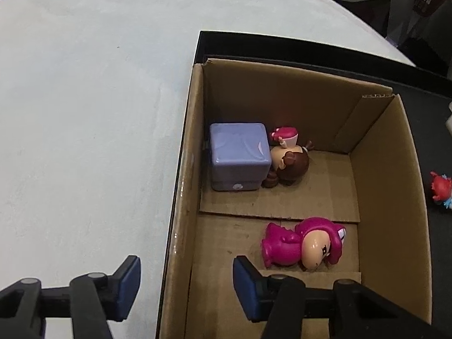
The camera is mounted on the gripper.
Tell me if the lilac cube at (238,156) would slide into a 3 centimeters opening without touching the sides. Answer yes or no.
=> No
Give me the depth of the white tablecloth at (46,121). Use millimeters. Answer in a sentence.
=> The range from the camera to the white tablecloth at (46,121) is 302 millimeters.
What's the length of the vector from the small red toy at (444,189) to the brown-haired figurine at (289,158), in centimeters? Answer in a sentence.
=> The vector from the small red toy at (444,189) to the brown-haired figurine at (289,158) has a length of 18.2 centimeters.
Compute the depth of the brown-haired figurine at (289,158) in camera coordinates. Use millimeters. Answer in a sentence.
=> From the viewpoint of this photo, the brown-haired figurine at (289,158) is 223 millimeters away.
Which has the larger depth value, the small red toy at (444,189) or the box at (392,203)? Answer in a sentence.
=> Of the small red toy at (444,189) and the box at (392,203), the more remote from the camera is the small red toy.
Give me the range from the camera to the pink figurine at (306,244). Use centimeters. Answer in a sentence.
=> Looking through the camera, the pink figurine at (306,244) is about 20.6 centimeters away.
